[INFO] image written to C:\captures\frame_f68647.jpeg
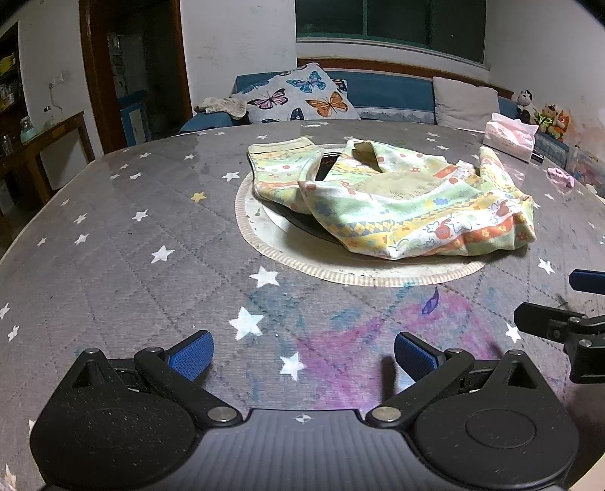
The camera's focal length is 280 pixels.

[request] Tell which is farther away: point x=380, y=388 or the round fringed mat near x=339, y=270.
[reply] round fringed mat near x=339, y=270
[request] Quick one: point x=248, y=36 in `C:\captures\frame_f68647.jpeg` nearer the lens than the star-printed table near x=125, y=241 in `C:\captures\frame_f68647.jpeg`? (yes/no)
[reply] No
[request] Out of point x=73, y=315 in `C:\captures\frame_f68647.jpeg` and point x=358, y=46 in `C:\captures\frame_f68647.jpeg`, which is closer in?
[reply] point x=73, y=315 in `C:\captures\frame_f68647.jpeg`
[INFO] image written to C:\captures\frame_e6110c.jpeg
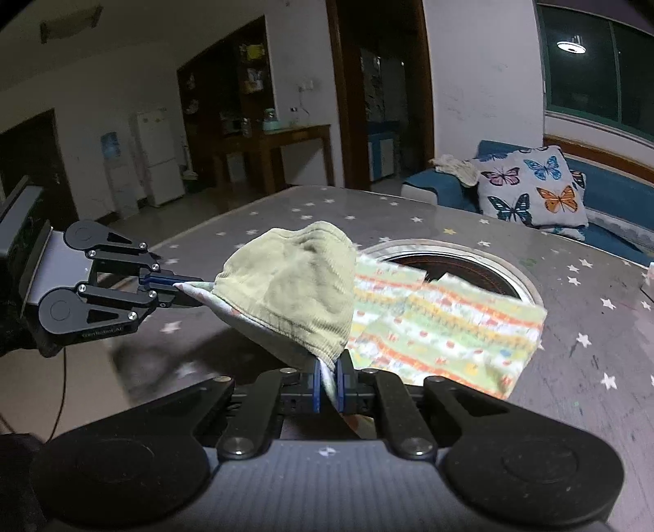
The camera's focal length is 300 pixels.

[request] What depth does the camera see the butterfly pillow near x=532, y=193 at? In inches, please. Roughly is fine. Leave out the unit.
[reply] 49
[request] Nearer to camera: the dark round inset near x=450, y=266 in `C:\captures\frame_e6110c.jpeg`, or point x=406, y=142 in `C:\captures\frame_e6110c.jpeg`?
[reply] dark round inset near x=450, y=266 in `C:\captures\frame_e6110c.jpeg`
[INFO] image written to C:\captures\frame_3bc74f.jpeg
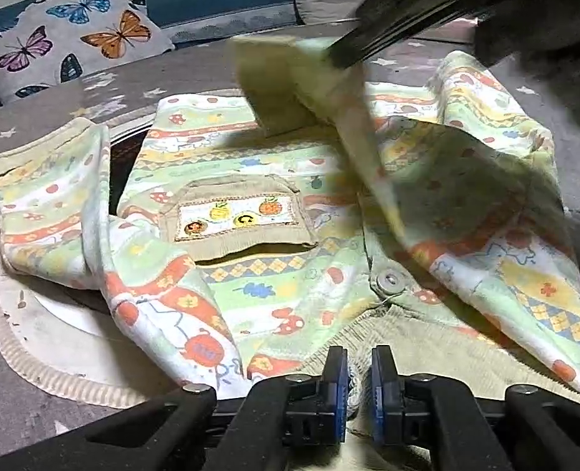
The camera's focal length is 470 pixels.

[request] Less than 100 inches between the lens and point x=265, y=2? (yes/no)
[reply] Yes
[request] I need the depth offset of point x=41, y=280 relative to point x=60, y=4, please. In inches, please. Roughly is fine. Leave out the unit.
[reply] -43
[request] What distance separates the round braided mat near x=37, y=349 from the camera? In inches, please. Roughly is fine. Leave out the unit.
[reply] 8
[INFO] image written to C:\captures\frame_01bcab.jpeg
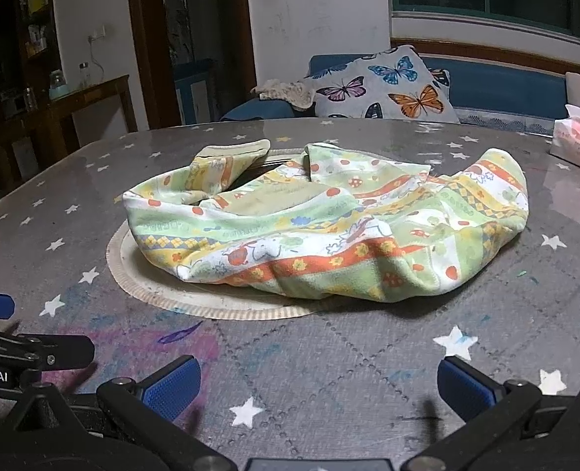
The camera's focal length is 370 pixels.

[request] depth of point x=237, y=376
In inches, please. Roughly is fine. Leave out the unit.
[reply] 7
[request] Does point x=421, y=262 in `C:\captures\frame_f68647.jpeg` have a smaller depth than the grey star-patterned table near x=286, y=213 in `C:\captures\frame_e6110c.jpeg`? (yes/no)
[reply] Yes
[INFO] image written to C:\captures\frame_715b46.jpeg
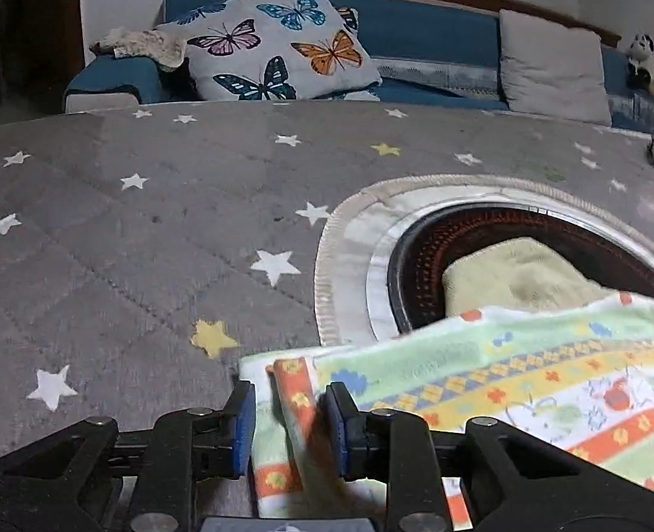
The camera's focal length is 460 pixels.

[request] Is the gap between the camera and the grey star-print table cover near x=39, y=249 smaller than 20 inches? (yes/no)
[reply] Yes
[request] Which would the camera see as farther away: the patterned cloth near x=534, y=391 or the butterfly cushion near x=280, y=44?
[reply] butterfly cushion
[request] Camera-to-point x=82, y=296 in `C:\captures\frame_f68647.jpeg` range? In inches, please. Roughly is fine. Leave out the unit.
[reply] 8
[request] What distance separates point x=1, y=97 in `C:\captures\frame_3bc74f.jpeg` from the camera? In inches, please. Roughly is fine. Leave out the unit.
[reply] 48
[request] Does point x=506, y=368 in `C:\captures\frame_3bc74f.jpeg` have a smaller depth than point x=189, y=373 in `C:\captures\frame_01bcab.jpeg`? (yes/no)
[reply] No
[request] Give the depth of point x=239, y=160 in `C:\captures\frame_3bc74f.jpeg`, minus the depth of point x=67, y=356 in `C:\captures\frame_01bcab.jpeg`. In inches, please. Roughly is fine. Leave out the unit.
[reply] 6
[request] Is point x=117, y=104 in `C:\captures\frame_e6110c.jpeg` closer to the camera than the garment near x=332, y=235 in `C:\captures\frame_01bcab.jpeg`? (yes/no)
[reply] No
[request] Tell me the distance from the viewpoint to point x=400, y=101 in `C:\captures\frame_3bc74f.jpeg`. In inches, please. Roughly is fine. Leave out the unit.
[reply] 15
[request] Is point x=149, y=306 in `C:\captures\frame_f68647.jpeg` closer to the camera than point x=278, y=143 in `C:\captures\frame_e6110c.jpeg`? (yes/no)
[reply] Yes
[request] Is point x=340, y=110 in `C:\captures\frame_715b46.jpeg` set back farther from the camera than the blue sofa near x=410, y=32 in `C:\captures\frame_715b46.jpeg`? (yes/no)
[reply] No
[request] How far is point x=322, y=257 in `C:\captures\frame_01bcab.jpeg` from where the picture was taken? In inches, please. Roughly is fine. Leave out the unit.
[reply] 8
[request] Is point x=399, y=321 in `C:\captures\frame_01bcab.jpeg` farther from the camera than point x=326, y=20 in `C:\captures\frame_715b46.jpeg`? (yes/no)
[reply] No
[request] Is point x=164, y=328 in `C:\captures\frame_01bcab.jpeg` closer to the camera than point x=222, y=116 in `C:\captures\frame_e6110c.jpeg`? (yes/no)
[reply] Yes
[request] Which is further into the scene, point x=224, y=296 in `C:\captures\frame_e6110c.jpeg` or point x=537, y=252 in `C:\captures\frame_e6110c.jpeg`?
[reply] point x=537, y=252 in `C:\captures\frame_e6110c.jpeg`
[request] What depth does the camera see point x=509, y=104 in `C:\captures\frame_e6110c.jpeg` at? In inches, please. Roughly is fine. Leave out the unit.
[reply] 57
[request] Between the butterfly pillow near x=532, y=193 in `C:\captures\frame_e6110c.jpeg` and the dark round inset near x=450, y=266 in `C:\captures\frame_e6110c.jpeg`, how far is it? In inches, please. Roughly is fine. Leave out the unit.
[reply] 49
